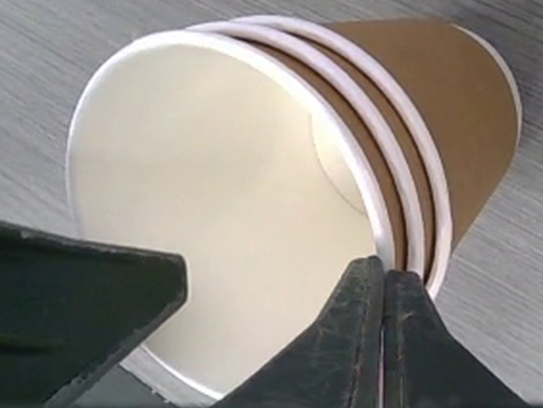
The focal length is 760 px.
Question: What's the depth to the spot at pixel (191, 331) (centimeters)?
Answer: Relative to the camera, the spot at pixel (191, 331) sits at a depth of 19.8 cm.

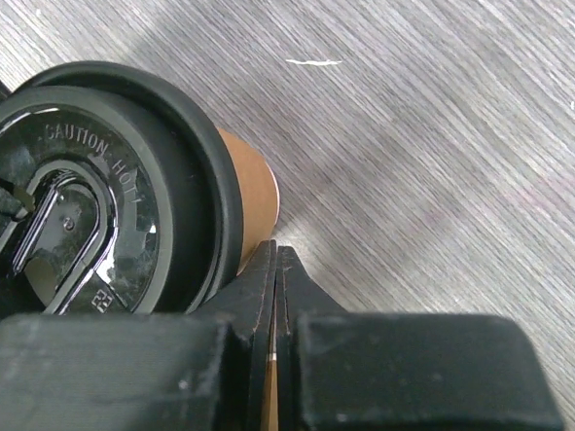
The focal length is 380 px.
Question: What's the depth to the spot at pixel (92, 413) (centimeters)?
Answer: Relative to the camera, the spot at pixel (92, 413) sits at a depth of 3.0 cm.

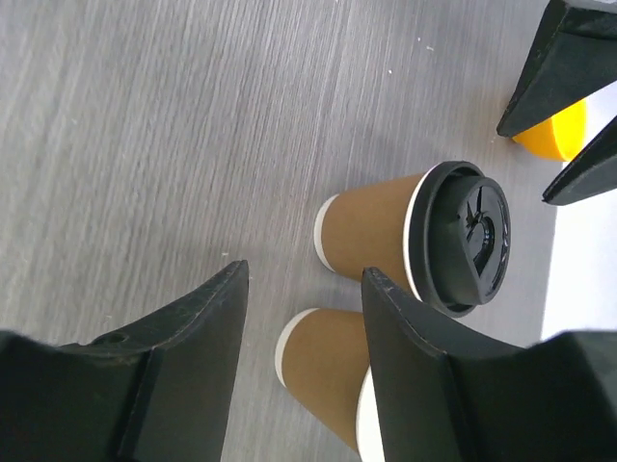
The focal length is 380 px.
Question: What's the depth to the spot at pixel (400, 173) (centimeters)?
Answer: Relative to the camera, the spot at pixel (400, 173) sits at a depth of 32.9 cm.

